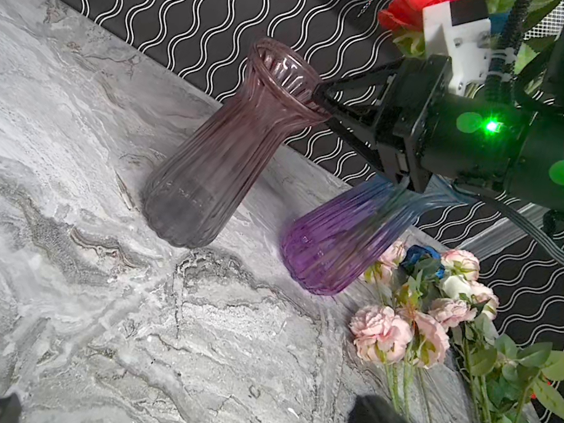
the blue-purple vase at pixel (344, 240) distance from lens - 55.1 cm.
point (404, 304) camera range - 67.1 cm.
the blue-purple vase at pixel (344, 240) to point (83, 229) dist - 32.0 cm.
depth of point (12, 184) - 35.4 cm.
